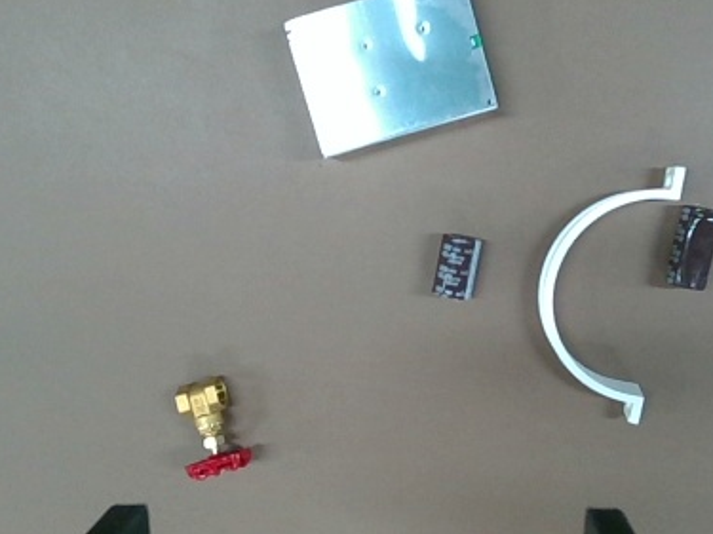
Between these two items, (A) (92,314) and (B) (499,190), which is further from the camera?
(A) (92,314)

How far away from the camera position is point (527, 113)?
1.811 feet

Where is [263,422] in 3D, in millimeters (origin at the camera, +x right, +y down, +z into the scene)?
(-75, 127, 607)

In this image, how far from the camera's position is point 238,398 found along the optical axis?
1.988 ft

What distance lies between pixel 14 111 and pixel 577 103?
1.417ft

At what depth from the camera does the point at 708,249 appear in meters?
0.528

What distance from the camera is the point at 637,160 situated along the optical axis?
54.9 centimetres

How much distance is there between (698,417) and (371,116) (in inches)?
13.88

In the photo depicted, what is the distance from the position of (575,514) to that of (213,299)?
1.125 feet

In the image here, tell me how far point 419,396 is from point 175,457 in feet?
0.680

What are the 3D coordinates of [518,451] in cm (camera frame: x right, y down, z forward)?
(13.2, 15.0, 59.1)

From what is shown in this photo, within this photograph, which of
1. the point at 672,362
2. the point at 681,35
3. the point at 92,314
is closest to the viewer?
the point at 681,35

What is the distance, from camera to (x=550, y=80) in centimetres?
54.7

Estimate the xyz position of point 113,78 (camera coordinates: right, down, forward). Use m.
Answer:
(-0.185, -0.144, 0.577)

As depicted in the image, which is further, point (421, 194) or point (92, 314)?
point (92, 314)

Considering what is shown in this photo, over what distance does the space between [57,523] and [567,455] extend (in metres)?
0.429

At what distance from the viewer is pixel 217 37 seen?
1.853ft

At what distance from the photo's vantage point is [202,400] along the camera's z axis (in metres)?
0.585

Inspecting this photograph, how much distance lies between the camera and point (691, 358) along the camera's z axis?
567 mm

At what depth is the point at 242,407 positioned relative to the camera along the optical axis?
607 mm

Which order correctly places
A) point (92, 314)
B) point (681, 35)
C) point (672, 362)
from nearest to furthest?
point (681, 35) → point (672, 362) → point (92, 314)

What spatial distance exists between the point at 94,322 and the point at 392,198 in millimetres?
259
